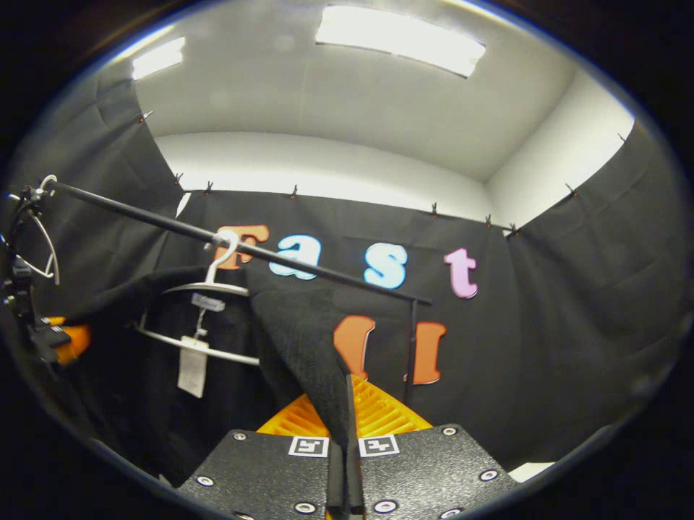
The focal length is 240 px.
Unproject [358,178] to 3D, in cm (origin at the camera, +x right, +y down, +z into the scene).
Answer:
(11.0, -86.1, 202.6)

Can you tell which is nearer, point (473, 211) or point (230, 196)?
point (230, 196)

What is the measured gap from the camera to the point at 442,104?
1.605m

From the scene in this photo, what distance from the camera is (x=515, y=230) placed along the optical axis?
1177mm

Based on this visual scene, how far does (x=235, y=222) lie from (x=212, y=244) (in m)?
0.964

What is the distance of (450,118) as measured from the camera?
1.758 meters

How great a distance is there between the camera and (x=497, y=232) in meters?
1.188

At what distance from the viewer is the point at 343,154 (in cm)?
218.0

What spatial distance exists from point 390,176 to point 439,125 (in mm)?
877

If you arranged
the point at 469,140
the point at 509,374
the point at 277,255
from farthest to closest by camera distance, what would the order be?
the point at 469,140 → the point at 509,374 → the point at 277,255

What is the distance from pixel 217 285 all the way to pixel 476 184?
300.5 cm

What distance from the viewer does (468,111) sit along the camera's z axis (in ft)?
5.252

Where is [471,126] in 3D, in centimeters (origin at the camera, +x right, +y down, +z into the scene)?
(132.5, -158.8, 178.6)

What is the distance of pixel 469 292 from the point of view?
39.12 inches

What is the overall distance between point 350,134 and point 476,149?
1.452 metres

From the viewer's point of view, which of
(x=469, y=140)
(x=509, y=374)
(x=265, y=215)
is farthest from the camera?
(x=469, y=140)

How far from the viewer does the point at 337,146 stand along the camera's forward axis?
225.4cm

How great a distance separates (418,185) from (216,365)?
7.675 ft

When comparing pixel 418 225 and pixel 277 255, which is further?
pixel 418 225

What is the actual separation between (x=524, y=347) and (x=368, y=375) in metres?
0.806

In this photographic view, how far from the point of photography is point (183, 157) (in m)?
1.816

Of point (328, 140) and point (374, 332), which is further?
point (328, 140)

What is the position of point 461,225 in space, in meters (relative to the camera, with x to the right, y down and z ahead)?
(0.668, -0.228, 1.222)
